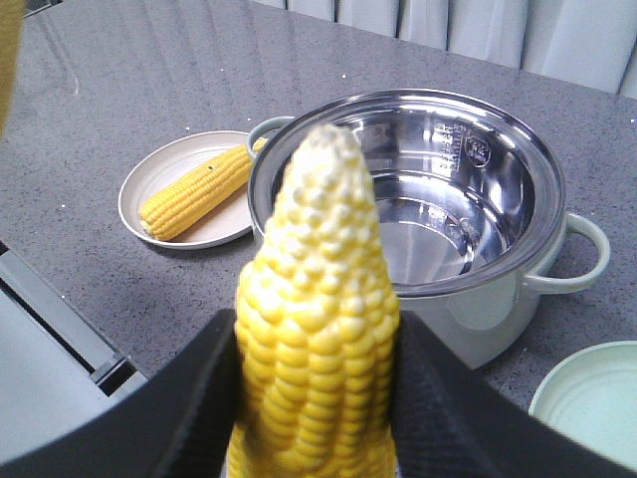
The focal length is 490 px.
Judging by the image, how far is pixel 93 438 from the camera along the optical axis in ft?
0.216

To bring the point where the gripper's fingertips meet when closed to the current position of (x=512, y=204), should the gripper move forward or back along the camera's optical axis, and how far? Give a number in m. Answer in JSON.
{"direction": "forward", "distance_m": 0.290}

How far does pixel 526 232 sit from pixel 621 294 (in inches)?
6.64

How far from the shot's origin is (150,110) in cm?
74.0

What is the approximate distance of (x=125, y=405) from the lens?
0.076m

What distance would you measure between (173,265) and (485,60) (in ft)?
1.773

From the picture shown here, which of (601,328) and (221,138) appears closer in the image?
(601,328)

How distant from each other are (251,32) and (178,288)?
0.564 meters

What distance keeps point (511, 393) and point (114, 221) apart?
1.476 ft

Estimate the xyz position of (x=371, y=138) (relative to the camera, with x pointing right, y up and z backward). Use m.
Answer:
(0.052, 0.081, -0.475)

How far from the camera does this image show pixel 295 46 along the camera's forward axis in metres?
0.834

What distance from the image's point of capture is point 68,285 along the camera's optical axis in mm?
514

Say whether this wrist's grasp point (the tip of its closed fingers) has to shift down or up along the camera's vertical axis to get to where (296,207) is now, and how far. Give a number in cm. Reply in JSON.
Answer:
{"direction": "up", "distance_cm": 3.3}

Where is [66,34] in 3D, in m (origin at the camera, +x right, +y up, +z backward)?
(-0.487, 0.364, -0.959)

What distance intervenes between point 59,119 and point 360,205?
0.778 meters

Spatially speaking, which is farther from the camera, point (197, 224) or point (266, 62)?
point (266, 62)

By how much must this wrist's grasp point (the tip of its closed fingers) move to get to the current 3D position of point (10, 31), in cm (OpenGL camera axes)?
(-15.5, 12.6, -12.9)

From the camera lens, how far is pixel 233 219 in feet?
1.791

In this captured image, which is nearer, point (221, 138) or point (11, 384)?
point (221, 138)

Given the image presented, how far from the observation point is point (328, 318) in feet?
0.320

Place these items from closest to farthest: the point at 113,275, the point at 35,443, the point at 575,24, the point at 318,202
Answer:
the point at 318,202 < the point at 113,275 < the point at 575,24 < the point at 35,443

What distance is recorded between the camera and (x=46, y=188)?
2.073ft

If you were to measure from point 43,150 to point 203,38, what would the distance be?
0.351 metres

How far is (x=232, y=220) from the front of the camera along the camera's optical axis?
0.545 metres

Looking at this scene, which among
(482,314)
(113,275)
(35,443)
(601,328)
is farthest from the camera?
(35,443)

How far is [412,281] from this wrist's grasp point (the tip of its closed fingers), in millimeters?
342

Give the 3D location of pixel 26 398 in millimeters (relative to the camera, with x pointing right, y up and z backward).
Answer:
(-712, -432, -1209)
